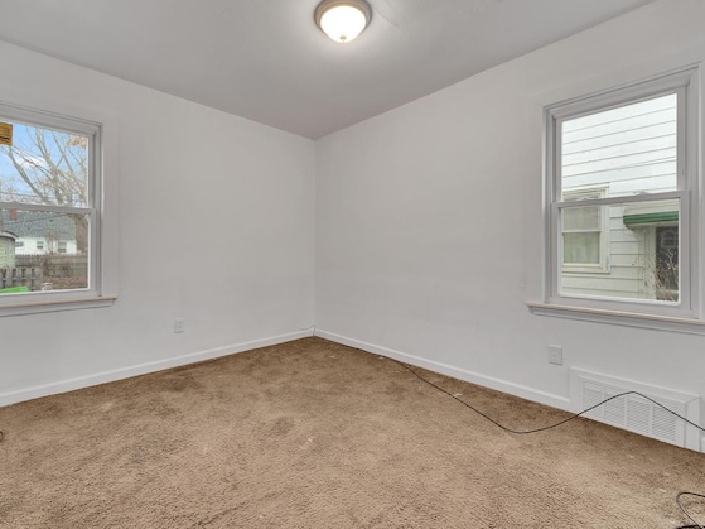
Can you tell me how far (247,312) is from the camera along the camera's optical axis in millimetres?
3625

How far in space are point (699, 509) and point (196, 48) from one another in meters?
3.68

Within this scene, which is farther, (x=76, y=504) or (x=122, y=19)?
(x=122, y=19)

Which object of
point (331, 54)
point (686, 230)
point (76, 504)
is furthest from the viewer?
point (331, 54)

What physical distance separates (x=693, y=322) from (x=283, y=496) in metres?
2.28

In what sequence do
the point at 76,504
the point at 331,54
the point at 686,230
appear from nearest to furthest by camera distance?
the point at 76,504 → the point at 686,230 → the point at 331,54

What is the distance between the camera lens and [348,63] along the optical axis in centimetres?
256

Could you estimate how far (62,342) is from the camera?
247 centimetres

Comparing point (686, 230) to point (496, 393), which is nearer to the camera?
point (686, 230)

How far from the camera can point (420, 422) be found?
219cm

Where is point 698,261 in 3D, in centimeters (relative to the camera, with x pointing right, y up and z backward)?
(186, 1, -195)

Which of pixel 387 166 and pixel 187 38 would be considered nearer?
pixel 187 38

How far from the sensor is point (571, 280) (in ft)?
8.10

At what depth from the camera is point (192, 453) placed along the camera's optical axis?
1.78 meters

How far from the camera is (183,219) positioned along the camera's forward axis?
312 centimetres

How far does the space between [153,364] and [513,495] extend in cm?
283

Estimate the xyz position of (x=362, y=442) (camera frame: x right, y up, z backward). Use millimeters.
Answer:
(51, -1004, -1939)

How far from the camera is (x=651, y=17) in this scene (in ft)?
6.73

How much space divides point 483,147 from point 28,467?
3.46 m

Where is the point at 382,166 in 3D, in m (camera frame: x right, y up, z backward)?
(0.30, 1.00, -3.48)

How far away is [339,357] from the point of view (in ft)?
11.3

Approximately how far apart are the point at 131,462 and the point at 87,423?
636mm

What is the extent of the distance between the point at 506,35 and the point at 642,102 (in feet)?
3.05
